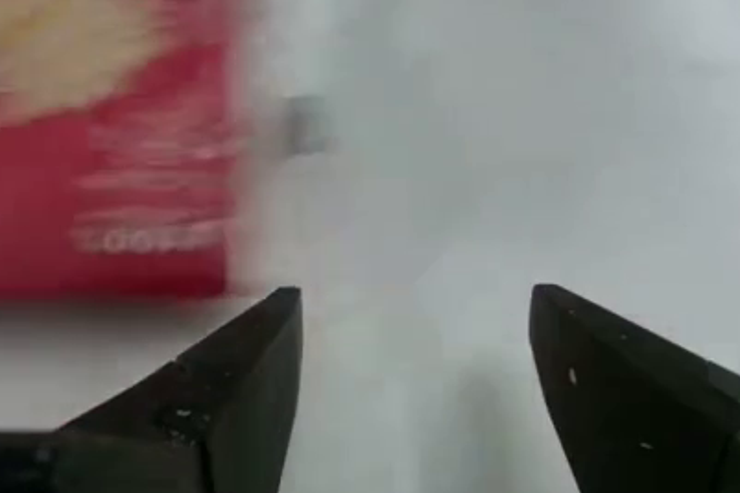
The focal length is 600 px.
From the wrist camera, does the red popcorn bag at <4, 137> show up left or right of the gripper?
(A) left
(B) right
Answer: (A)
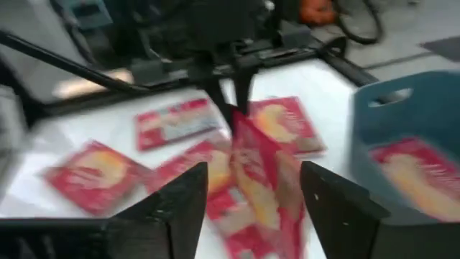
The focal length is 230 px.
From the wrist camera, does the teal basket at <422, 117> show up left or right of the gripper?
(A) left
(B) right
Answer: (B)
